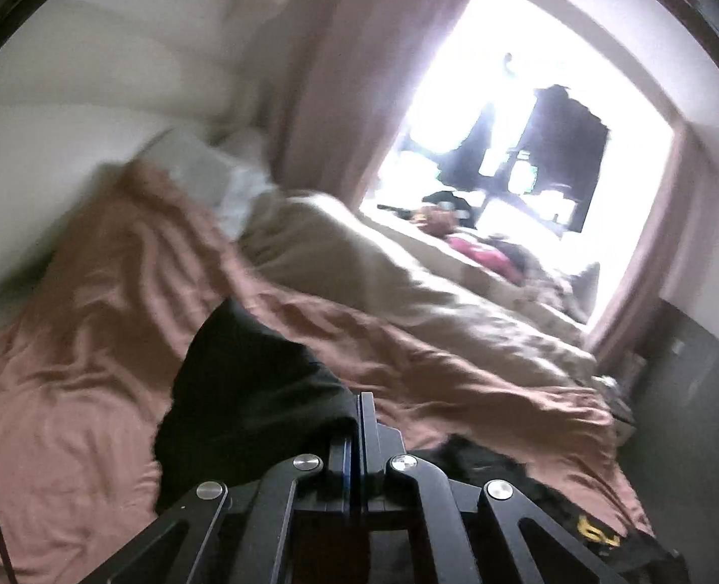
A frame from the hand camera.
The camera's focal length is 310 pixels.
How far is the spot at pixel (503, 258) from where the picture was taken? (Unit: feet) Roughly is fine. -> 5ft
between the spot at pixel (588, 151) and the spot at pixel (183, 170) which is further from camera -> the spot at pixel (588, 151)
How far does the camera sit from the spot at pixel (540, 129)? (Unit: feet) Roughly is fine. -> 5ft
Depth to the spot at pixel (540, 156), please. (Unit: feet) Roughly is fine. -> 5ft
